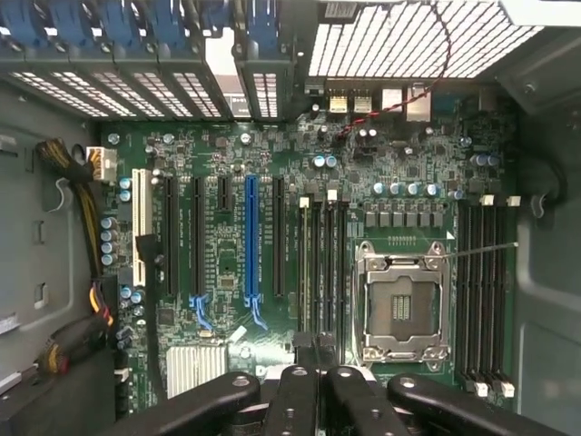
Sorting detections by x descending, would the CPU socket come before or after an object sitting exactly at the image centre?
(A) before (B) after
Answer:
A
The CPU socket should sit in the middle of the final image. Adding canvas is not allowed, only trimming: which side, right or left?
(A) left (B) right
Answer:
A
